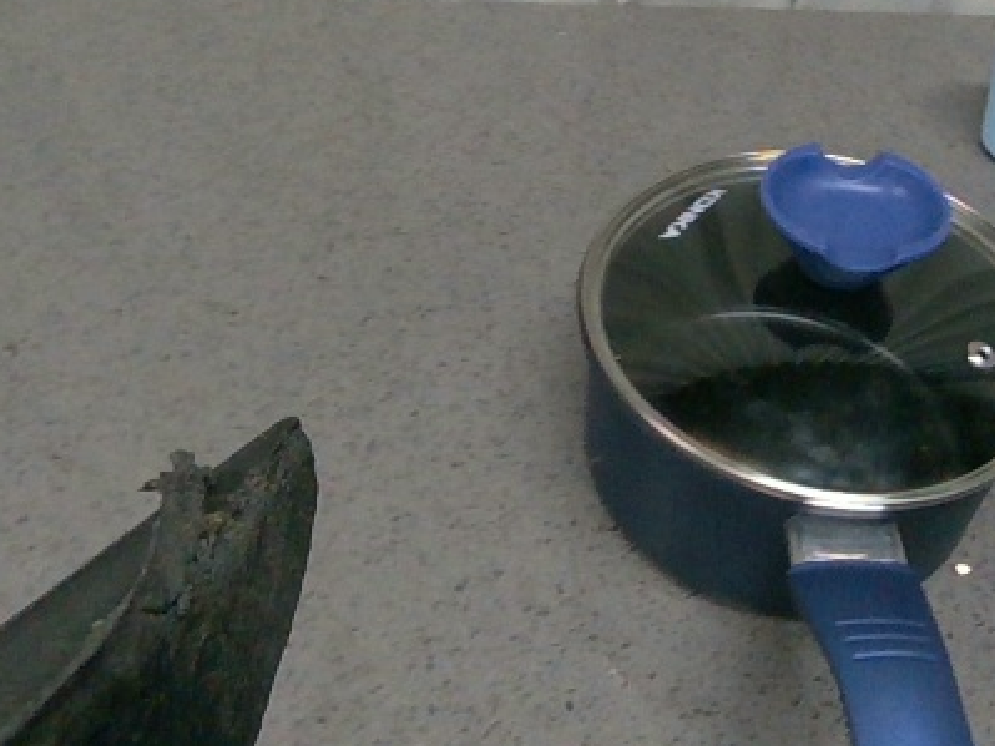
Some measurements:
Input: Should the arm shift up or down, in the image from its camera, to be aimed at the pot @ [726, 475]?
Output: down
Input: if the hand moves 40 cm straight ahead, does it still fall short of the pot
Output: No.
